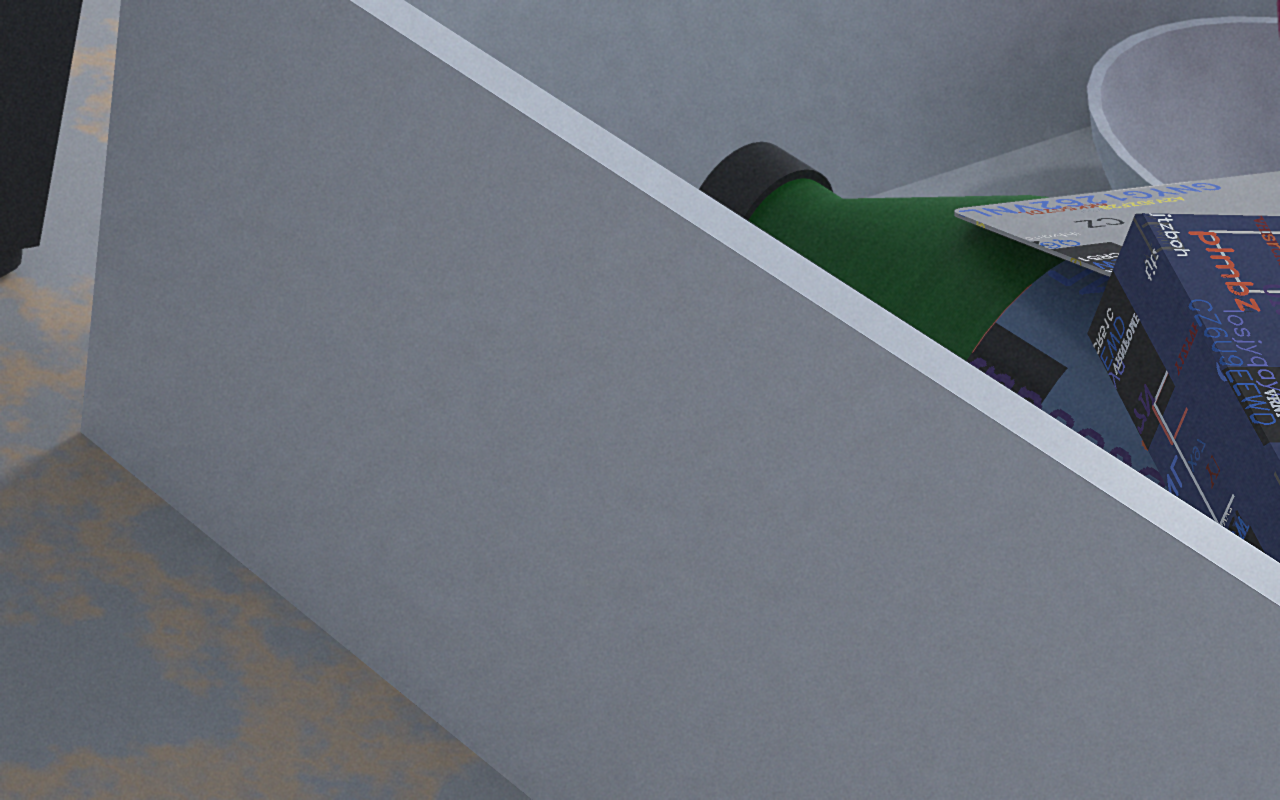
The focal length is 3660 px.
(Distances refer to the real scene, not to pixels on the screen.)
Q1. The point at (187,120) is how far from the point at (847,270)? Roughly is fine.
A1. My estimate is 131mm.

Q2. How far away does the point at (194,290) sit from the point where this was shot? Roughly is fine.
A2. About 665mm from the camera.

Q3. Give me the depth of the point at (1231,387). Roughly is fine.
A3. 578mm.

